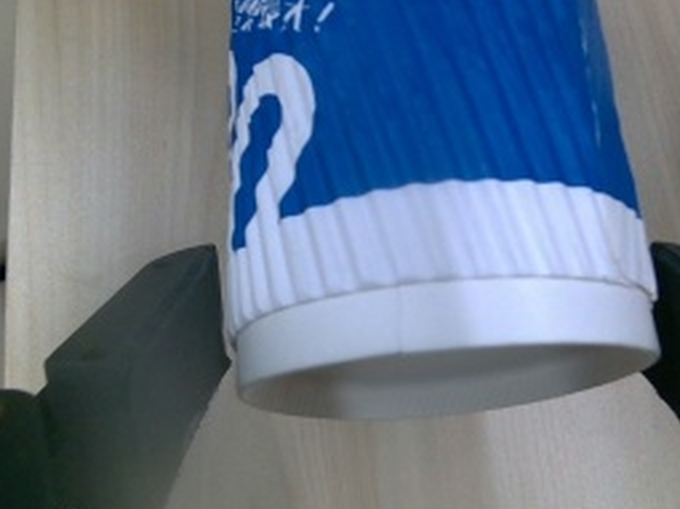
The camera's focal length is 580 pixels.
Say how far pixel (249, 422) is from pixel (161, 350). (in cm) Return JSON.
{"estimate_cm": 10.4}
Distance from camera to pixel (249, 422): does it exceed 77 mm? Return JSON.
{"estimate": true}
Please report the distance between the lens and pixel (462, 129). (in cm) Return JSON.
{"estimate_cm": 5.9}
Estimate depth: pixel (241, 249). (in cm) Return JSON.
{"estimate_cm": 8.3}
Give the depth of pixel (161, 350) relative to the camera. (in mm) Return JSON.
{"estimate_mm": 74}
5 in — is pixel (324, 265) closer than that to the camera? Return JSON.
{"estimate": true}
